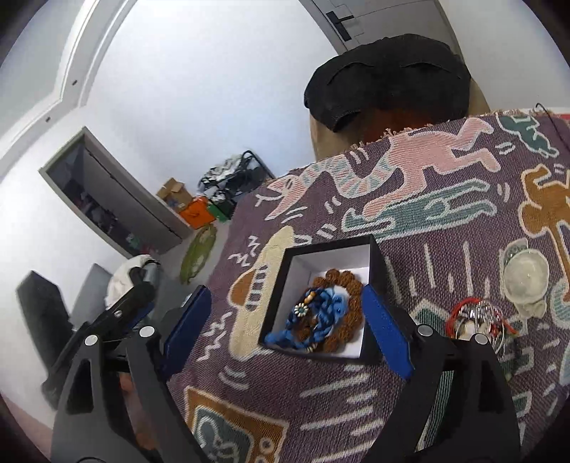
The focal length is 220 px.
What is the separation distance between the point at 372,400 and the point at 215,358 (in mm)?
230

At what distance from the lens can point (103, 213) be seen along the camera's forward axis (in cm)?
250.6

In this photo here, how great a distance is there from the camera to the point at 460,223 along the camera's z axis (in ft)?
0.640

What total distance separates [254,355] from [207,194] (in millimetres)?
2064

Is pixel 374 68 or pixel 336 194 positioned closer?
pixel 336 194

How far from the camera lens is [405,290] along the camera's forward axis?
0.647 ft

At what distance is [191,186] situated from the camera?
2.279m

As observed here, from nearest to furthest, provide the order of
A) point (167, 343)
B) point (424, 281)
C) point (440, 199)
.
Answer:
point (167, 343) < point (424, 281) < point (440, 199)

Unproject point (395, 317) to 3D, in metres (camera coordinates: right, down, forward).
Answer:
(0.047, 0.039, 0.080)

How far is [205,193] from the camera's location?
2086mm

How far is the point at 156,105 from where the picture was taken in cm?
154.0

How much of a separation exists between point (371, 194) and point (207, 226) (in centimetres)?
247.8

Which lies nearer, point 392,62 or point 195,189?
point 392,62

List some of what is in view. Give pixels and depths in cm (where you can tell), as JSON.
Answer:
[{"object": "patterned cloth", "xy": [445, 221], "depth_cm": 20.9}, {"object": "clear round dish", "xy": [526, 274]}, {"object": "brown bead bracelet", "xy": [347, 285]}, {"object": "blue braided bracelet", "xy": [321, 313]}]

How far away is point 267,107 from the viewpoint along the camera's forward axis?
1504 millimetres

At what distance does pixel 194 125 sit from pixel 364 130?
172.1cm

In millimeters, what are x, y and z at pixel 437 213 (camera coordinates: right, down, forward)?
(187, -18, 223)

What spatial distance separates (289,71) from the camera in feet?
4.102
